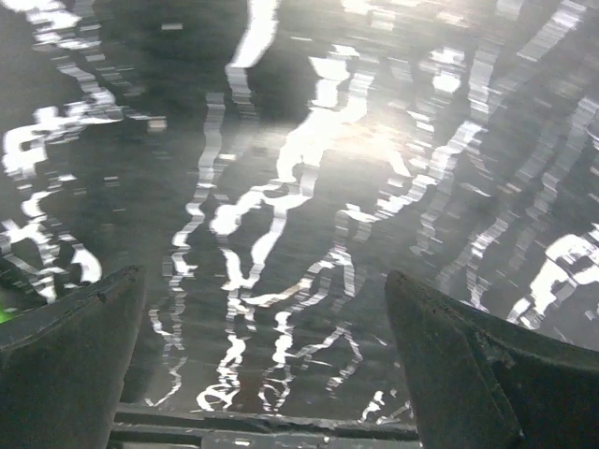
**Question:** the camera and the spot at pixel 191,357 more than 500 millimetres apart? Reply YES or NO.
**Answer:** NO

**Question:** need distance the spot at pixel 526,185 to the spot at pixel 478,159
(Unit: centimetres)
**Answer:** 3.7 centimetres

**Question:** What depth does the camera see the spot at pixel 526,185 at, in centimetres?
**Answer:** 23.8 centimetres

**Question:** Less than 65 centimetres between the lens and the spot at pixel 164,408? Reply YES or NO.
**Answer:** YES

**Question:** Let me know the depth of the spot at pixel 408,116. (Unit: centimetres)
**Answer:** 20.5 centimetres

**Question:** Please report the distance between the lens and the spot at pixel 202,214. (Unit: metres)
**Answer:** 0.220 metres

